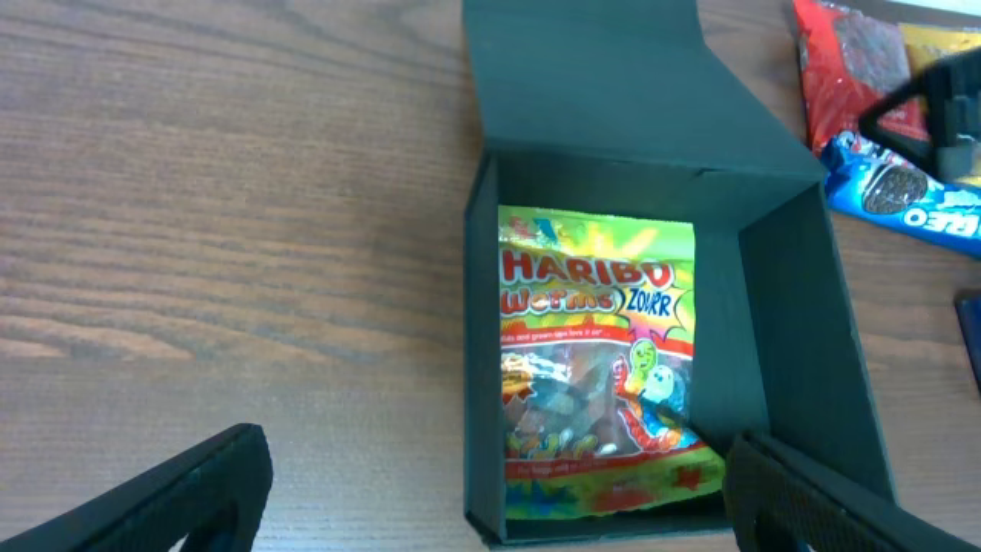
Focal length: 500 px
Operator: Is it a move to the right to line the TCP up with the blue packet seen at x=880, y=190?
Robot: Yes.
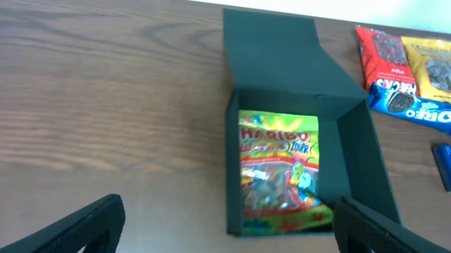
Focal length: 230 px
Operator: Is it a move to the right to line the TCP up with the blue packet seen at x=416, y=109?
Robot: Yes.
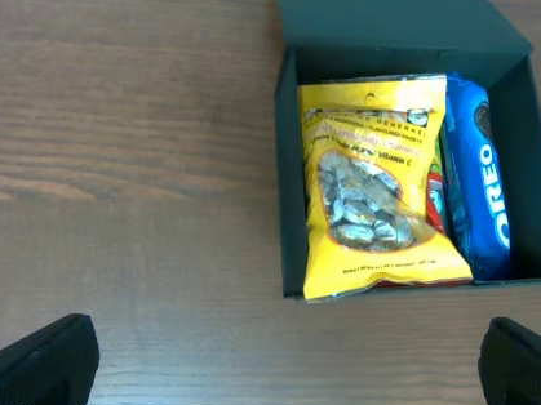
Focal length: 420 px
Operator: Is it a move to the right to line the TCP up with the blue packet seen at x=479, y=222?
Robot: Yes.
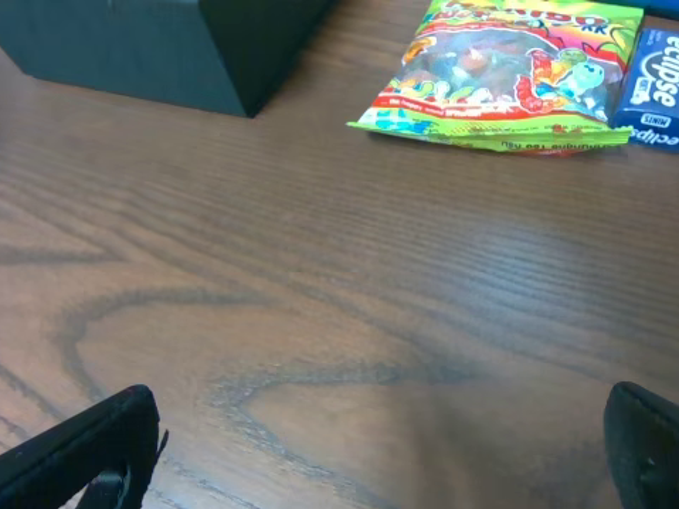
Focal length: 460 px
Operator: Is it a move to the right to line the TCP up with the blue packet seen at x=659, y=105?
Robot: Yes.
